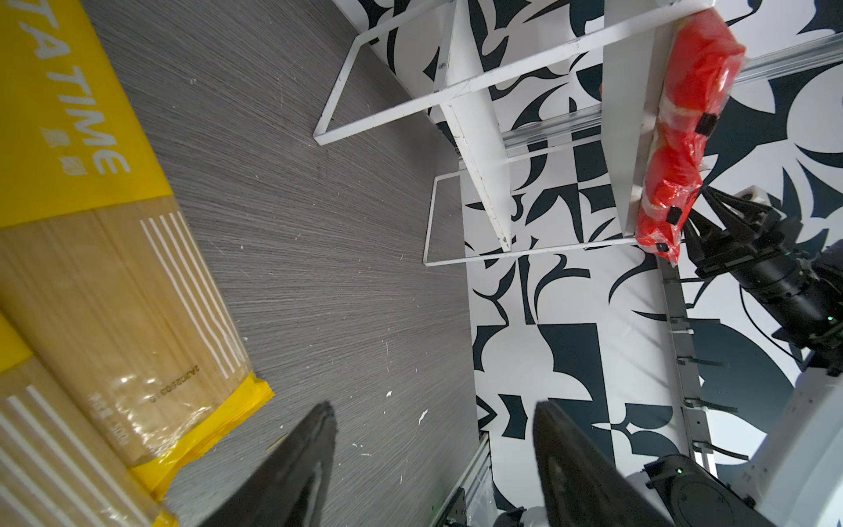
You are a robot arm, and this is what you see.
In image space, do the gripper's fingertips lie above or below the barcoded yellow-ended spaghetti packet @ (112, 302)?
Below.
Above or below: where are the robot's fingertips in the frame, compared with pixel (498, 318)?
Below.
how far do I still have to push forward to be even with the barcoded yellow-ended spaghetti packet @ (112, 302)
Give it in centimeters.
7.1cm.
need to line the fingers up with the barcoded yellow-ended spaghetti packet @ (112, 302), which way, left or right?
Left.
